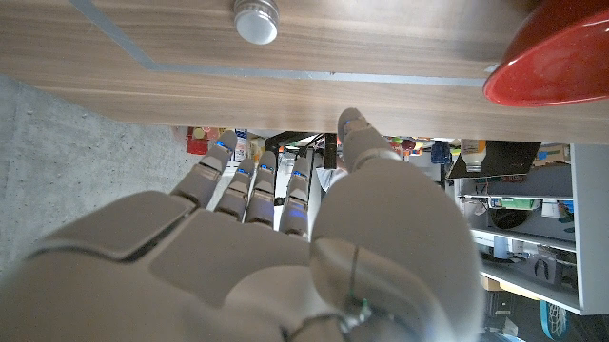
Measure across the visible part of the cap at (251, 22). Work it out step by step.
Physical size: about 3.7 cm
Edge pixels: (233, 22), (278, 22)
Size in pixels = 278 - 233 = 45 px
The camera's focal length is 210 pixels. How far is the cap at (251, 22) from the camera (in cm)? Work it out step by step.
Distance from the camera = focal length * physical size / size in pixels = 210 * 3.7 / 45 = 17.3 cm
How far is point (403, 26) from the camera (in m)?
0.191
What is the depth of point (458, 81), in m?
0.280
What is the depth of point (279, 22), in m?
0.190
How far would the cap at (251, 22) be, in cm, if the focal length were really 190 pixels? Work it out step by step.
Distance from the camera = focal length * physical size / size in pixels = 190 * 3.7 / 45 = 15.6 cm
